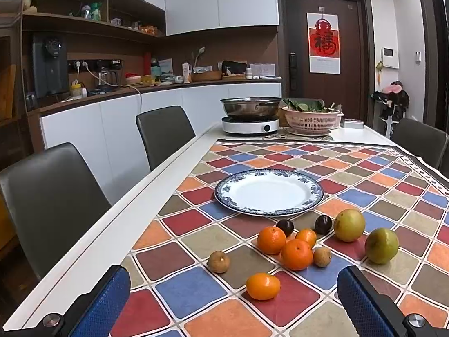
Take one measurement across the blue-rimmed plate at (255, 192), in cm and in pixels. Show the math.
True span ≈ 21.4 cm
Edge pixels: (215, 191), (323, 194)
Apparent span = √((323 - 215)² + (194 - 191)²) = 108 px
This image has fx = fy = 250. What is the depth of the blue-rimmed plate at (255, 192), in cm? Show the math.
Distance = focal length × true span / apparent span = 250 × 21.4 / 108 = 49.5 cm
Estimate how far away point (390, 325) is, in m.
0.06
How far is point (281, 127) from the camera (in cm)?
115.2
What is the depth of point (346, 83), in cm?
225.0
